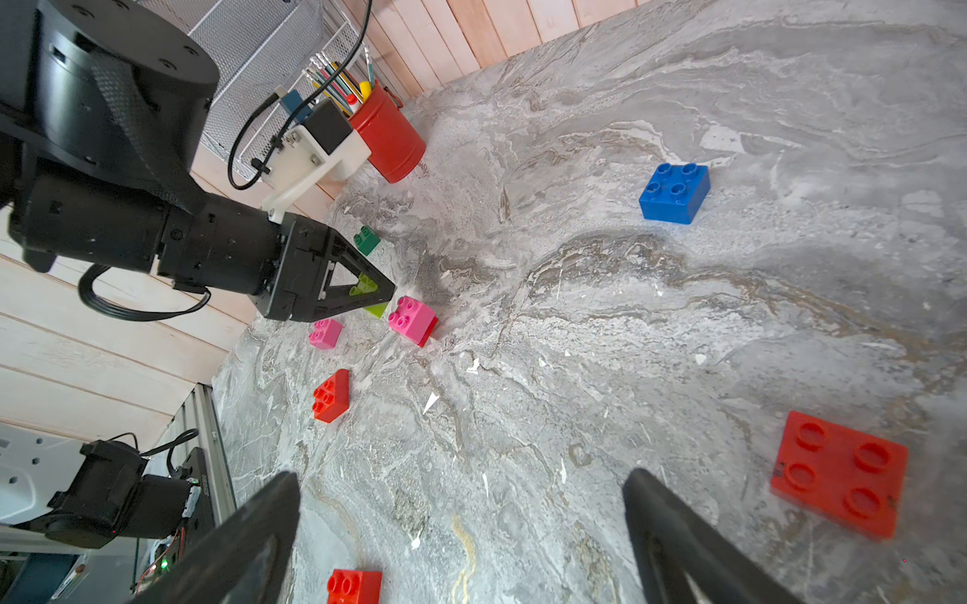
Prompt: Which way does the pink brick at pixel x=414, y=317 slide in the picture if it's pulled away from the blue brick at pixel x=676, y=190, left or right?
Response: left

Prompt: To put the blue brick at pixel x=676, y=190 on the opposite side of the pink brick at pixel x=414, y=317 in the camera's view, should it be moved right or left?
Response: left

